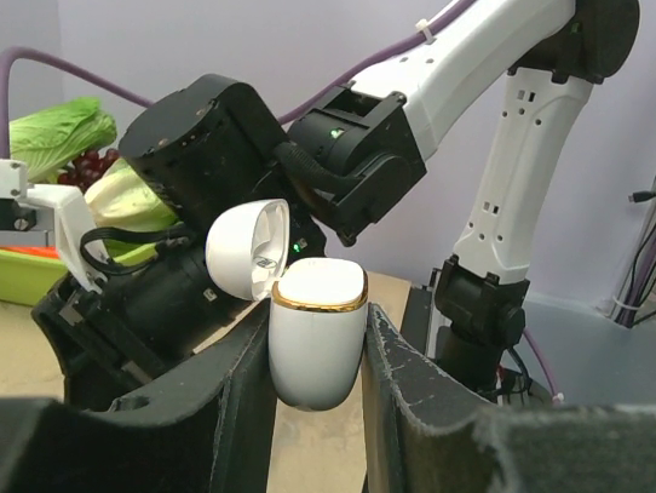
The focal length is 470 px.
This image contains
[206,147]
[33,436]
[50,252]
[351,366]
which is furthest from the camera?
[50,252]

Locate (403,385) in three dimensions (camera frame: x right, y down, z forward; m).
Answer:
(0.013, 0.024, 0.082)

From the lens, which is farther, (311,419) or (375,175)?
(311,419)

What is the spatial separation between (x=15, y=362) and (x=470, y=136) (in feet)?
2.131

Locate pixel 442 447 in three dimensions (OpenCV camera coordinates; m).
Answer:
(0.010, 0.018, 0.042)

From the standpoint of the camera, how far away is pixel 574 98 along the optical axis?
0.377 m

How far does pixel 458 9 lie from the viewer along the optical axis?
0.314 m

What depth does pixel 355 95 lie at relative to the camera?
0.301 metres

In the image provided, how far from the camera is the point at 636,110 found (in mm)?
642

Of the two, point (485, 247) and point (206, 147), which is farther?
point (485, 247)

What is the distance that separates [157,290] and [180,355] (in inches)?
1.60

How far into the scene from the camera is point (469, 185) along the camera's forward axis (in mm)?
748

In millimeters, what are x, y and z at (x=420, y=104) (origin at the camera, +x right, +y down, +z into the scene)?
(57, -87, 286)

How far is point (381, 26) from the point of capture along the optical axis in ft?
2.285

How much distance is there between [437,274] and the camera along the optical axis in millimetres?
809

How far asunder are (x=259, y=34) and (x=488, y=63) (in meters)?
0.534

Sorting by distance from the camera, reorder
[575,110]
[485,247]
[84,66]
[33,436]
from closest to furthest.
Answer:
[33,436] < [575,110] < [485,247] < [84,66]

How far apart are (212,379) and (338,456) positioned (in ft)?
1.250

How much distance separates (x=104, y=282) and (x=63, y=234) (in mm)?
33

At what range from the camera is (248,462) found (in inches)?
3.53

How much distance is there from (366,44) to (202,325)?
22.93 inches

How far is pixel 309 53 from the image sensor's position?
74.0 cm
